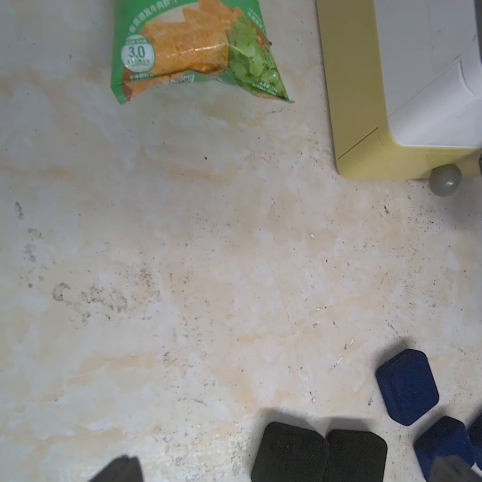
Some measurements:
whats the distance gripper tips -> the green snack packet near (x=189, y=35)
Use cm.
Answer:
About 23.6 cm straight-line.
